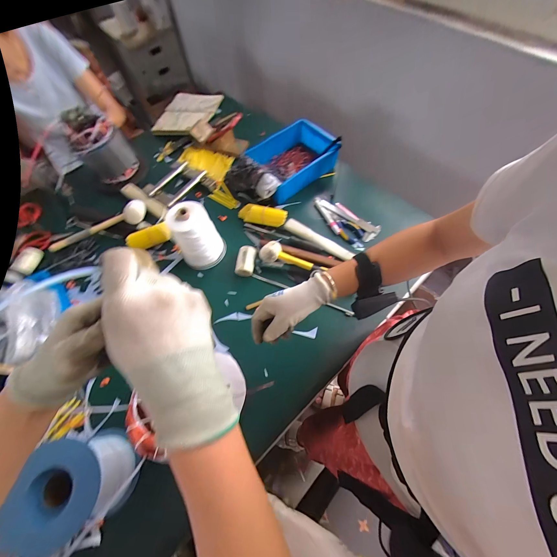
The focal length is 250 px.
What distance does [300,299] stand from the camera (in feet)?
1.265

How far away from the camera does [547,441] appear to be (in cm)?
15.0

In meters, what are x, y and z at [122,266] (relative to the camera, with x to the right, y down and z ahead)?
(-0.115, -0.009, 0.183)

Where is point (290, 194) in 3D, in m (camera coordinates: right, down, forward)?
(0.042, -0.289, 0.857)

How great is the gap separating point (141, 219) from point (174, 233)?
265 millimetres

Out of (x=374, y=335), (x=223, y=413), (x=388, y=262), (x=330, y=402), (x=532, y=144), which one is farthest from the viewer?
(x=532, y=144)

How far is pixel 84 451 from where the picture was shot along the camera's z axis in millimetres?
435

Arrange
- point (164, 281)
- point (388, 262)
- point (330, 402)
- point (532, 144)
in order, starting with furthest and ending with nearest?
1. point (532, 144)
2. point (330, 402)
3. point (388, 262)
4. point (164, 281)

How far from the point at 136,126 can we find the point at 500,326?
1.888m

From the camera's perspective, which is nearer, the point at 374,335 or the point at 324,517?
the point at 374,335

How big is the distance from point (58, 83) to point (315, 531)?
149.7 centimetres

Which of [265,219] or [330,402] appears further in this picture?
[330,402]

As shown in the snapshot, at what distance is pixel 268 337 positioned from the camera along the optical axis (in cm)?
41.4

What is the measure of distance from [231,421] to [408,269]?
0.335 metres

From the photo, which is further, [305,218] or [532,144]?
[532,144]

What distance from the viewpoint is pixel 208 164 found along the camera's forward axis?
988mm

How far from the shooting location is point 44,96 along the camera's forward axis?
0.933 metres

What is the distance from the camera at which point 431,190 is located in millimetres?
1496

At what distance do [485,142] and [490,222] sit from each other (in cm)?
157.2

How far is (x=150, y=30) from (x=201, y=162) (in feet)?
6.022

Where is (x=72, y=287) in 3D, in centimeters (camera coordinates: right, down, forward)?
(-60.9, 2.6, 73.8)

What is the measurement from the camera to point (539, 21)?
2.264 ft

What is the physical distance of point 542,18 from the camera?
26.94 inches
